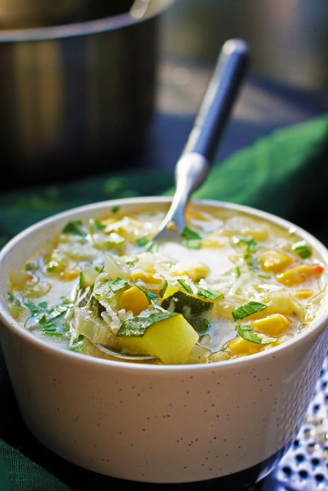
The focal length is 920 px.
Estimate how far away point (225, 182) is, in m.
0.497
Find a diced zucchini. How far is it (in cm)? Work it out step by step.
Location: (164, 340)
Edges: (119, 345), (198, 336)
Span in pixels = sqrt((198 - 119)^2 + (345 - 336)^2) = 80 px
Real span ≈ 2.4 cm
Depth = focal length * real span / span in pixels = 920 * 2.4 / 80 = 27.6 cm
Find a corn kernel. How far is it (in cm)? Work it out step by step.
Location: (299, 274)
Edges: (278, 280), (322, 267)
Span in pixels = sqrt((322 - 278)^2 + (280 - 267)^2) = 46 px
Real span ≈ 1.7 cm
Depth = focal length * real span / span in pixels = 920 * 1.7 / 46 = 34.0 cm
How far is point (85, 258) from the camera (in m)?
0.353
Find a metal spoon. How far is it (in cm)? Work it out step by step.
Location: (201, 144)
Edges: (123, 358), (241, 39)
Span in pixels = sqrt((241 - 123)^2 + (358 - 39)^2) = 340 px
Real span ≈ 15.5 cm
Depth = focal length * real span / span in pixels = 920 * 15.5 / 340 = 41.9 cm
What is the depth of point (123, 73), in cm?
54.5
